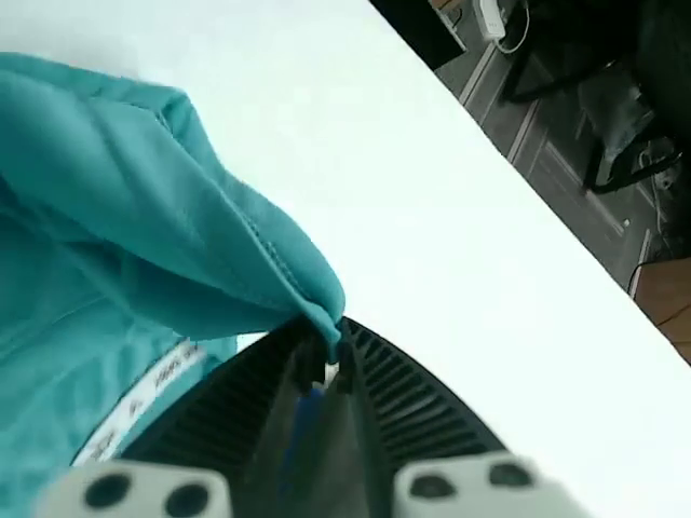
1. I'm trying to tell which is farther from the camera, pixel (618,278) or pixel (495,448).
Pixel (618,278)
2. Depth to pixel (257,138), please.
9.0 in
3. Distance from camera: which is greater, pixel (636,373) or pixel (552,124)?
Pixel (552,124)
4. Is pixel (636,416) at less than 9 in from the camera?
No
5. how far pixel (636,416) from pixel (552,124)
56.0 in
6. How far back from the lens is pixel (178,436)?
3.4 in
